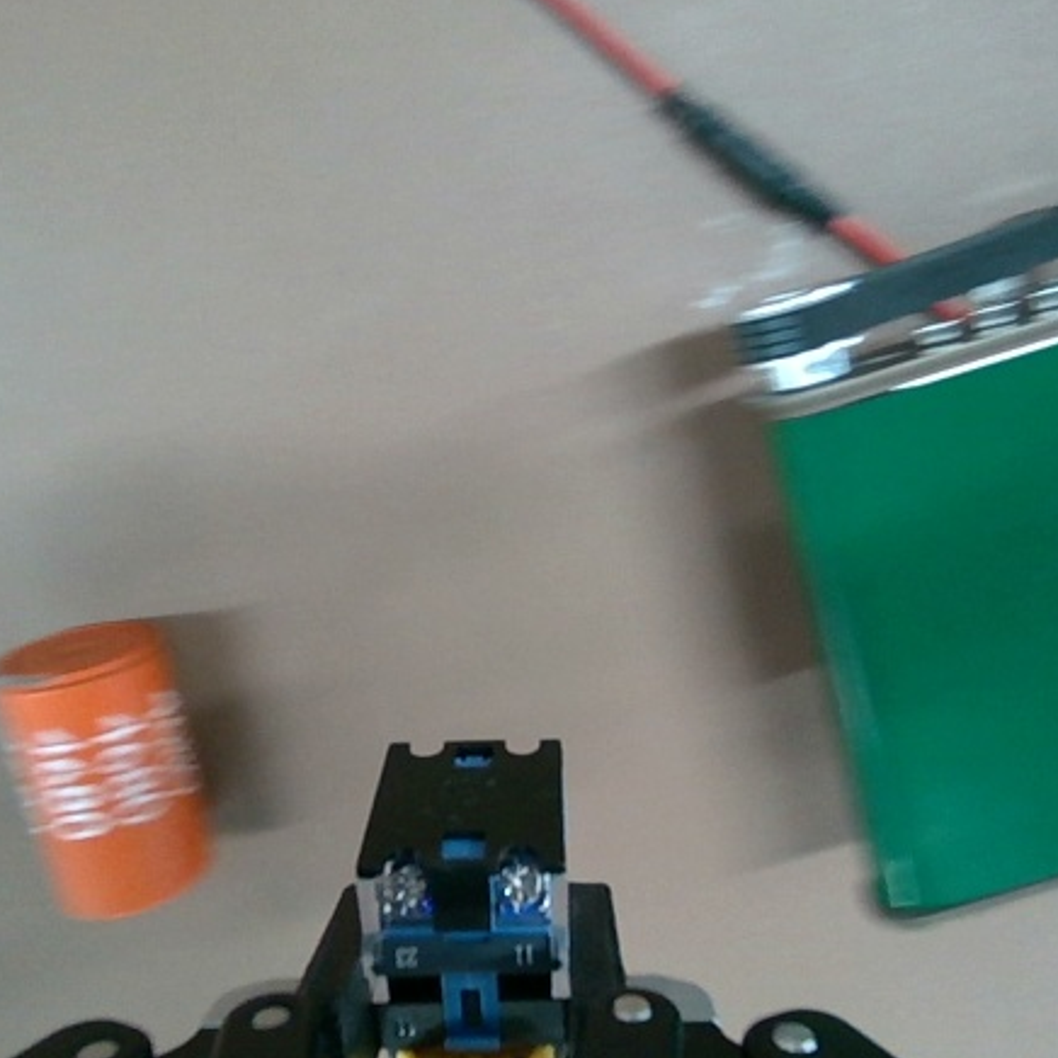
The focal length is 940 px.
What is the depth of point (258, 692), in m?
0.309
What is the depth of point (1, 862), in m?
0.321
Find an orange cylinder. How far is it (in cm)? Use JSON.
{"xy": [105, 768], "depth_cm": 26.9}
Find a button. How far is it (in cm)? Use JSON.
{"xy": [462, 908], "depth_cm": 13.2}
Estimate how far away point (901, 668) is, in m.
0.245
